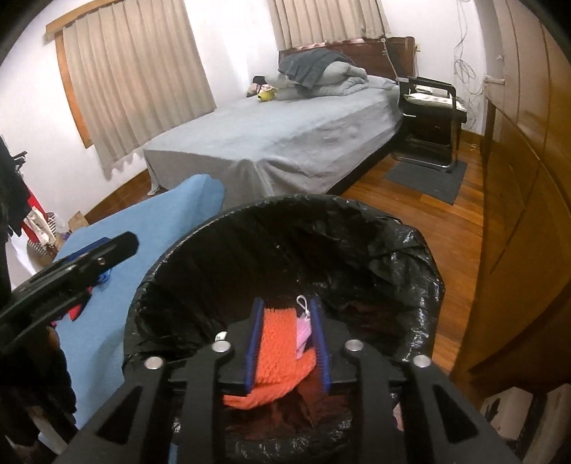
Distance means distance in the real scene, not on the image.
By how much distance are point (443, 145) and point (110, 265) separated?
7.173 ft

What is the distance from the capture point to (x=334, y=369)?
67mm

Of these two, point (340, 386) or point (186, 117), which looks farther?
point (186, 117)

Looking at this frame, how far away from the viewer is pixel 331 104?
116.3 cm

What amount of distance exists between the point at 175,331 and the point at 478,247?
1.18 metres

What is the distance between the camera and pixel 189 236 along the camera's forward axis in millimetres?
313

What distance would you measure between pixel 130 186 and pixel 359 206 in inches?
105.94

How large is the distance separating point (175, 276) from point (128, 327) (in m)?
0.10

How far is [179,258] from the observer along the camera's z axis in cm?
29.8

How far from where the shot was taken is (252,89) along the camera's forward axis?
2.75 metres

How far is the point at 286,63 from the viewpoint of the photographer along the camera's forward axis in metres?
1.41

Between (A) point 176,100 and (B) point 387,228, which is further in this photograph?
(A) point 176,100

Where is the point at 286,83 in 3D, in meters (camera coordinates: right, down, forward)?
(0.007, -1.211, 1.546)

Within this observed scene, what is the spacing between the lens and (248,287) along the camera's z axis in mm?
349

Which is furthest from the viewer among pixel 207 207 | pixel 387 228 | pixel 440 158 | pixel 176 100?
pixel 176 100

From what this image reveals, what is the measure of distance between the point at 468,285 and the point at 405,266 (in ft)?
2.58

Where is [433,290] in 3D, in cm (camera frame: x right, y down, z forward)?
(12.6, 4.8, 15.8)

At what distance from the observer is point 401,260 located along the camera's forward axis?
198 millimetres

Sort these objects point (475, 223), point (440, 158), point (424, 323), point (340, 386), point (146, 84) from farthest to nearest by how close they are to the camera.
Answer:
point (146, 84) > point (440, 158) > point (475, 223) > point (424, 323) > point (340, 386)

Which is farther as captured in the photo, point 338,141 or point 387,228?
point 338,141

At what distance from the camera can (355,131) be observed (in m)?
1.11

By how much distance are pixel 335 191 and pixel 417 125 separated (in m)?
1.25

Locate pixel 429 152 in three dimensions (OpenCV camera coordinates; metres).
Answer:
(1.143, -0.655, 1.446)
